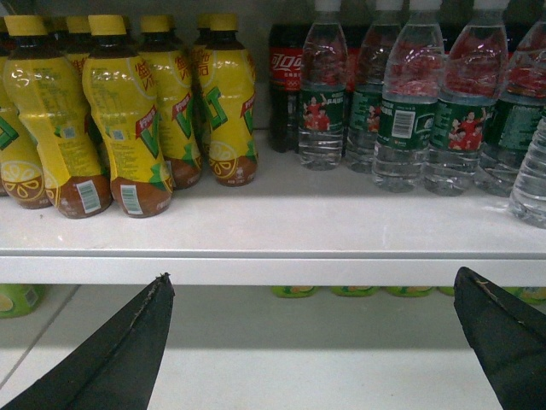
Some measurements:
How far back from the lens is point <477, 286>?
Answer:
approx. 9.0 centimetres
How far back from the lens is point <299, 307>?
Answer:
approx. 62.0 centimetres
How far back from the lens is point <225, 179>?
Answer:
approx. 45.9 centimetres
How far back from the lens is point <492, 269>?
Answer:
approx. 34.3 centimetres
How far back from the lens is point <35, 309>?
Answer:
approx. 62.2 centimetres
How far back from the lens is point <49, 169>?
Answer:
approx. 36.4 centimetres
